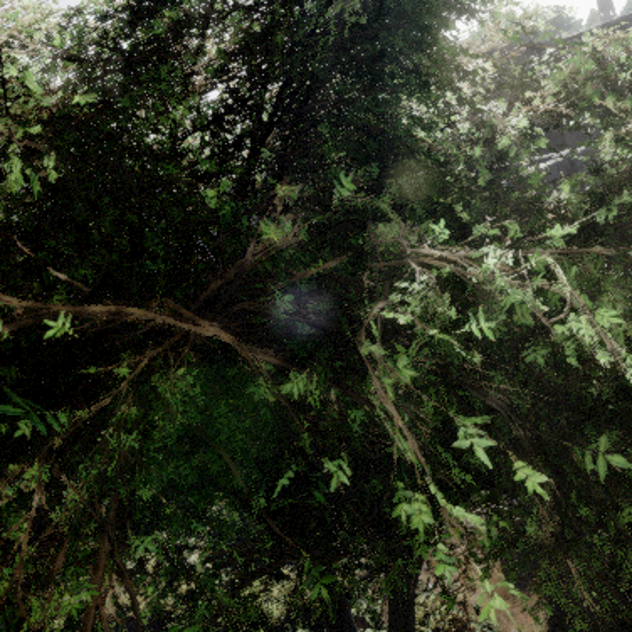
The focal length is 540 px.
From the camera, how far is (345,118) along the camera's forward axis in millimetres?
3645

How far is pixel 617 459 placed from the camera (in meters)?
1.38

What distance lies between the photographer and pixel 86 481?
1.20m

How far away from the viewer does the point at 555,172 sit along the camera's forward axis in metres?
11.3

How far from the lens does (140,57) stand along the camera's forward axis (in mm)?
3401

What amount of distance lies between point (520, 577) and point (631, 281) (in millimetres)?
7133

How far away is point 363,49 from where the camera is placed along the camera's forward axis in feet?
10.7

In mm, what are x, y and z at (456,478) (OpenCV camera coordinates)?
(358, 389, 1386)

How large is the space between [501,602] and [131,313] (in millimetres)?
979

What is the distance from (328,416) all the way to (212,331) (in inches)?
15.8

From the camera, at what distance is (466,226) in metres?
4.78

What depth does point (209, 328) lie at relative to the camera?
141 centimetres

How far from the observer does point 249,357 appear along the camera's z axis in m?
1.37

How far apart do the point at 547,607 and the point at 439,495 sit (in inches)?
110

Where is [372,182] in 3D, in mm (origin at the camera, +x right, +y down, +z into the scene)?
(304, -711, 2709)

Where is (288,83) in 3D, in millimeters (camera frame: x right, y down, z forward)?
(-183, -1650, 3599)
